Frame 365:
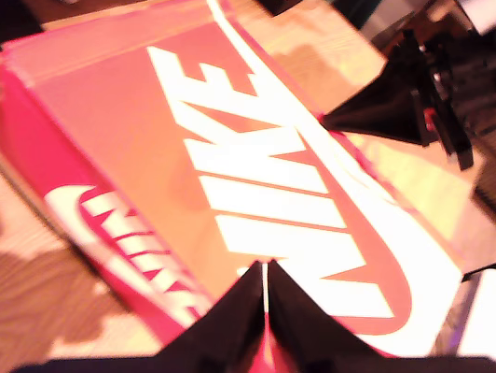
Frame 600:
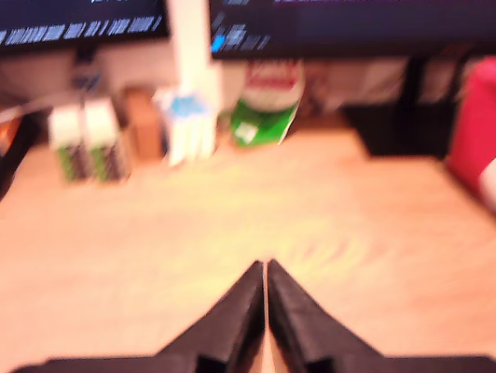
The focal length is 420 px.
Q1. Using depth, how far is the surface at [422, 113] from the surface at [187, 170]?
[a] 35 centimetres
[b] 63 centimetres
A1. a

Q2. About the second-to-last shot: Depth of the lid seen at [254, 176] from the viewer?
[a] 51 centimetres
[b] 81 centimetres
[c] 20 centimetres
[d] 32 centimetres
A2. d

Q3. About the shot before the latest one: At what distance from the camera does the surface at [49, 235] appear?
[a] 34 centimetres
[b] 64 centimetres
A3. a

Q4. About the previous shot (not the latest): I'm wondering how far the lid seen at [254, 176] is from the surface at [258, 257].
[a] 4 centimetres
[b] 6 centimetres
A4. b

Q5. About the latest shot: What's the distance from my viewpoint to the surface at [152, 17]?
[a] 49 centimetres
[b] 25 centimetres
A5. a

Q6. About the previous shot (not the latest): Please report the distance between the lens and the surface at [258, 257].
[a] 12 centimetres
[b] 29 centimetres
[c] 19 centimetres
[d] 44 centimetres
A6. b

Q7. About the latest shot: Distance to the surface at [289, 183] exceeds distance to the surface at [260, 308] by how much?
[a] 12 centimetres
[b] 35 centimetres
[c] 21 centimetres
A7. b

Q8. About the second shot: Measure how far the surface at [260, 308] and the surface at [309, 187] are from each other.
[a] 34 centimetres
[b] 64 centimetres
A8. a

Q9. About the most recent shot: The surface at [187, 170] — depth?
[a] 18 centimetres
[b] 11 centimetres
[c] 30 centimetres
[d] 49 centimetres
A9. d

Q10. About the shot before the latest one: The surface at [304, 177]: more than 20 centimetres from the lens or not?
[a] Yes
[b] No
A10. a

